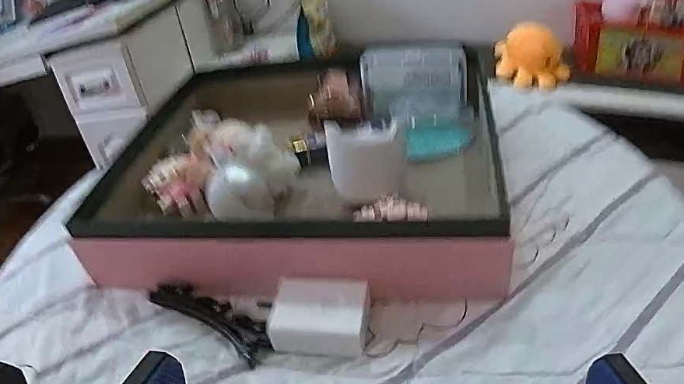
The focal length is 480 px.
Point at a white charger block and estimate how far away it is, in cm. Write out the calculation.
Position in the image: (314, 315)
Opposite edges: (269, 316), (367, 319)
Span in the image = sqrt((367 - 269)^2 + (319 - 316)^2) = 98 px
Physical span: about 5.2 cm
Depth = focal length * physical span / span in the image = 480 * 5.2 / 98 = 25.5 cm
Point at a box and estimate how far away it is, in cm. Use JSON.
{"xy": [453, 256], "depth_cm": 24.6}
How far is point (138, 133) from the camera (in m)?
0.355
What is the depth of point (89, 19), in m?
1.030
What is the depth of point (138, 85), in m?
1.074
